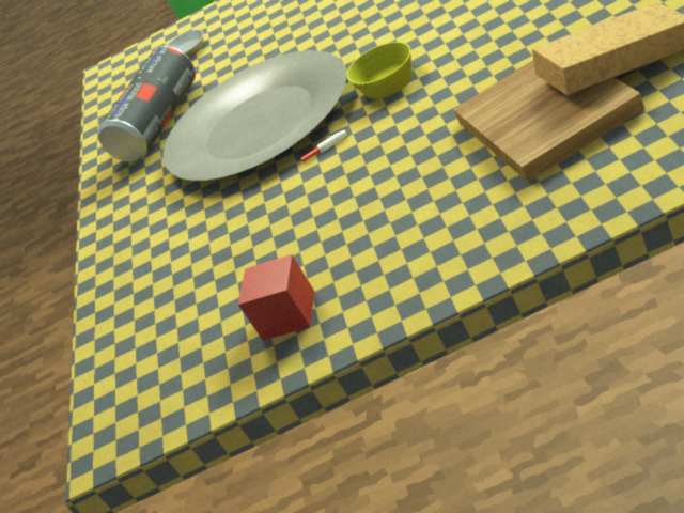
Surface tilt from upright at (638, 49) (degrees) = 0°
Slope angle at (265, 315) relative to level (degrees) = 90°
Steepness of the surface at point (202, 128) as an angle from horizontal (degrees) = 21°
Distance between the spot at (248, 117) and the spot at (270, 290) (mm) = 326mm
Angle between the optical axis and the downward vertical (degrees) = 55°
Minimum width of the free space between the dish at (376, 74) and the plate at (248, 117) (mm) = 6mm
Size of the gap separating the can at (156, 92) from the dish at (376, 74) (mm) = 212mm
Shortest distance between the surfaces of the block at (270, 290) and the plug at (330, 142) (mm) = 172mm
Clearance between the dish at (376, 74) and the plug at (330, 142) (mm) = 46mm
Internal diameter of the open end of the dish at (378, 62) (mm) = 60mm
